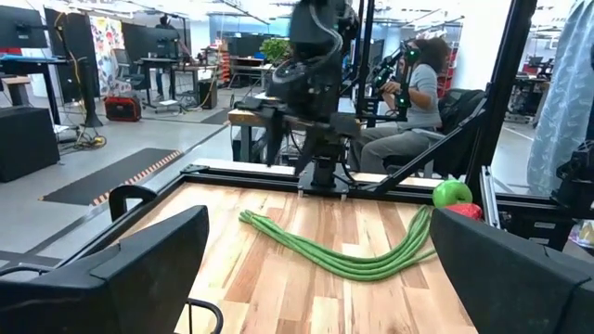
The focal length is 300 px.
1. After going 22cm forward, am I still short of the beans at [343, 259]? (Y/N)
Y
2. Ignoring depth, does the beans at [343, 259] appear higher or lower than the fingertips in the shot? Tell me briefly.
In the shot, the beans at [343, 259] appears lower than the fingertips.
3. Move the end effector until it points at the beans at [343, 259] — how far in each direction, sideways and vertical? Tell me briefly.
Shift it 6.4cm to the right and 25.9cm down.
